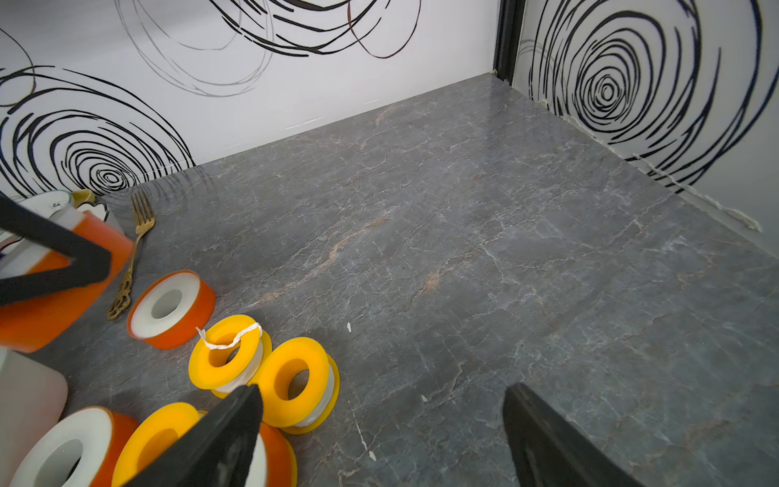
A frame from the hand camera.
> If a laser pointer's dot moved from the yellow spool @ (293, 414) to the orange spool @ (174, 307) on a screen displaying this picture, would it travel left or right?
Left.
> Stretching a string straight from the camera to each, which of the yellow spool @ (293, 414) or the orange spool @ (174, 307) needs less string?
The yellow spool.
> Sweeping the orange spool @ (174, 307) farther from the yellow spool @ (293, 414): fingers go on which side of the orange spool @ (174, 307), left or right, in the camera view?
Right.
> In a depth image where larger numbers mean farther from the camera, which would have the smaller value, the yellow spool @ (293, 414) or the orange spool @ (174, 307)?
The yellow spool.
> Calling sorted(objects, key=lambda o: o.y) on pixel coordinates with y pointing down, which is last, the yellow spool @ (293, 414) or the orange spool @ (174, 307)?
The yellow spool.
